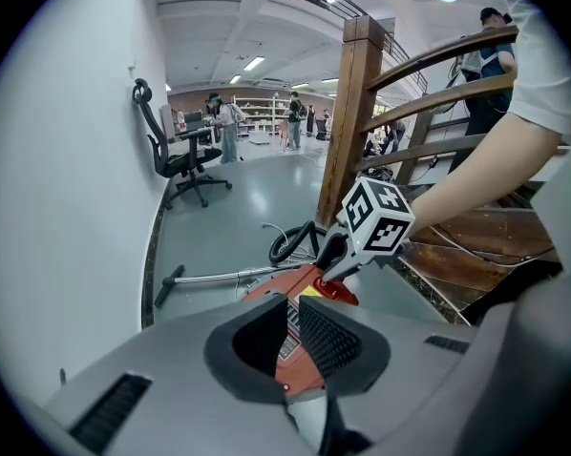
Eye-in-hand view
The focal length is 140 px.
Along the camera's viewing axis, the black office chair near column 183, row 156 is 38 in out.
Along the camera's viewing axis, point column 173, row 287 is 26 in out.
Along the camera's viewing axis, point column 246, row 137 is 179 in out.
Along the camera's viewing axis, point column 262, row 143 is 166 in out.
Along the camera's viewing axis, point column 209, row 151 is 43 in out.
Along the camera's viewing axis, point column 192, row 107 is 139 in out.
